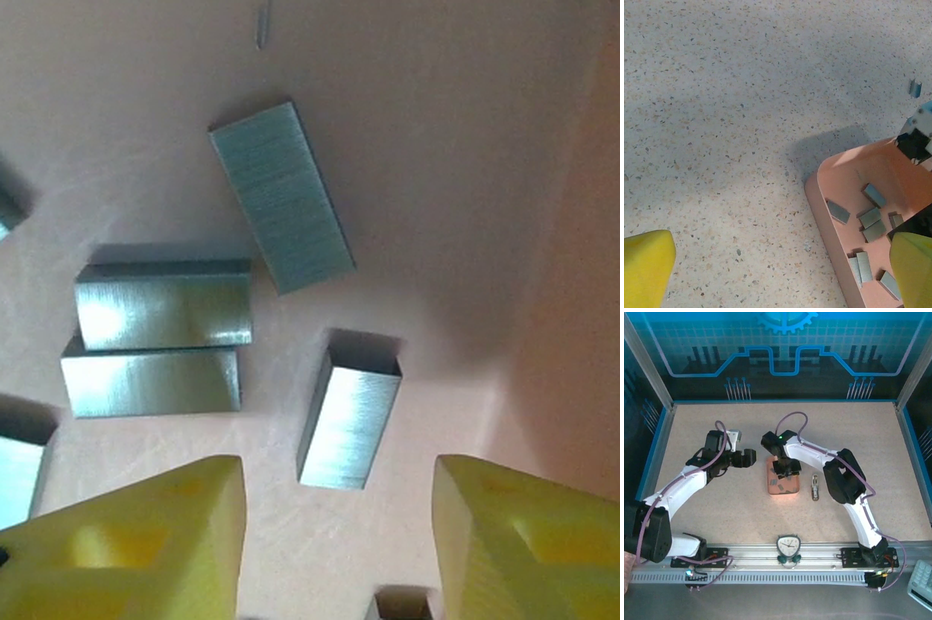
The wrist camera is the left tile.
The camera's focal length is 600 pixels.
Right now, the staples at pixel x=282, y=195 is 0.046 m from the gripper tips.
